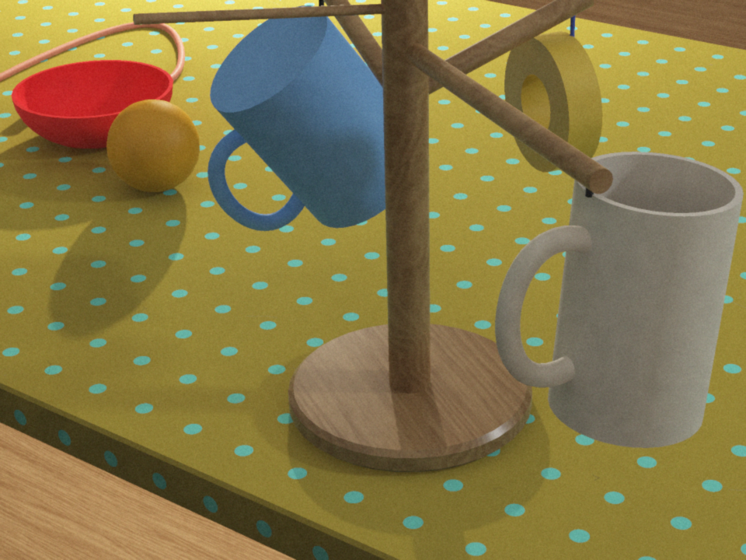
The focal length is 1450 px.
Prompt: Need the farther of the ball at (153, 145) and the bowl at (86, 98) from the camera.
Response: the bowl

Prompt: please estimate depth for the spot at (119, 173)
Response: 1034 millimeters

Prompt: How far does the spot at (625, 365) lie from the point of view of this shot?
Response: 574 millimeters

Prompt: If I'm looking through this camera, how far away is the spot at (724, 207)?
Response: 554 millimeters

